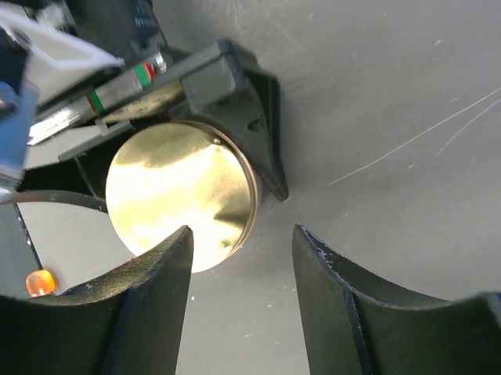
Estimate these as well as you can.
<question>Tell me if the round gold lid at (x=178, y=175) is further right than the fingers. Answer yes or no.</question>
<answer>no</answer>
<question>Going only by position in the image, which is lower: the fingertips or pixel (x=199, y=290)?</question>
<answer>pixel (x=199, y=290)</answer>
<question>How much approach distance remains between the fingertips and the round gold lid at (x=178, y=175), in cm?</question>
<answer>2.8</answer>
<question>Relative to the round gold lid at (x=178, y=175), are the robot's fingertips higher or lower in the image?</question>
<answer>lower</answer>
